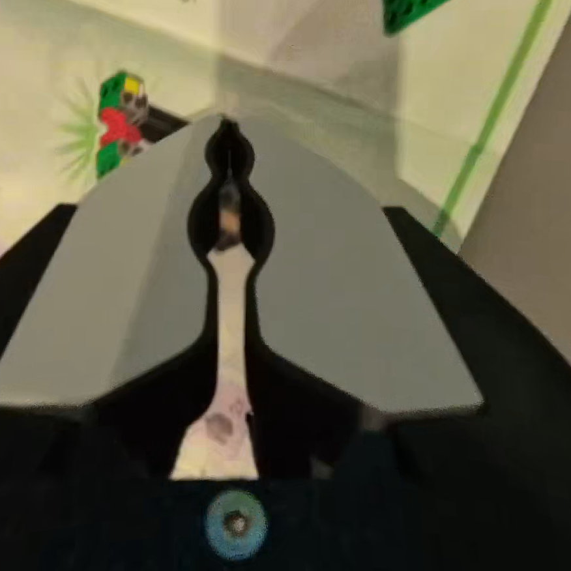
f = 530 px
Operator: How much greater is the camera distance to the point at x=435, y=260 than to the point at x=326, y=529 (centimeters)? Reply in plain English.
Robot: The point at x=435, y=260 is 3.2cm farther back.
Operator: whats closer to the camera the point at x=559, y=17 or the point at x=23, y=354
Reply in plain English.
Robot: It looks like the point at x=23, y=354 is nearer.
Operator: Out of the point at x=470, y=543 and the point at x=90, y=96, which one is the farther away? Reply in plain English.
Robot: It would be the point at x=90, y=96.
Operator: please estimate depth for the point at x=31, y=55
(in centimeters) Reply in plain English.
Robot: The point at x=31, y=55 sits about 15.3cm away.
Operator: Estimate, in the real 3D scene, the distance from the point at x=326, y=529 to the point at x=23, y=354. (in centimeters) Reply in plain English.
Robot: Somewhere around 4.2cm.
